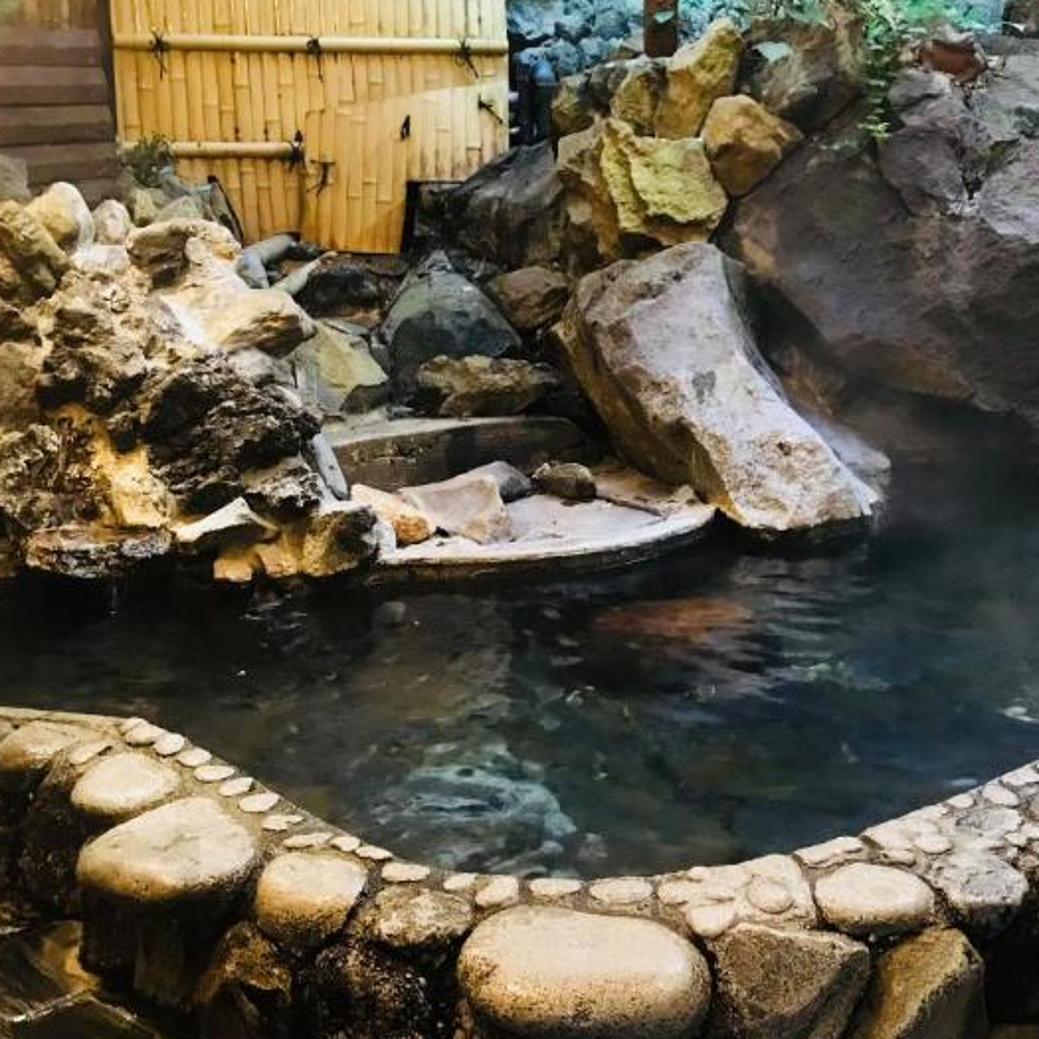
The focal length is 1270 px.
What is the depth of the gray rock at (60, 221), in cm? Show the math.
Edges: (45, 188), (82, 244)
Physical size ≈ 32.5 cm
Size in the image = √((82 − 45)² + (244 − 188)²) = 67 px
Distance = focal length × physical size ÷ size in the image = 1270 × 32.5 ÷ 67 = 616.0 cm
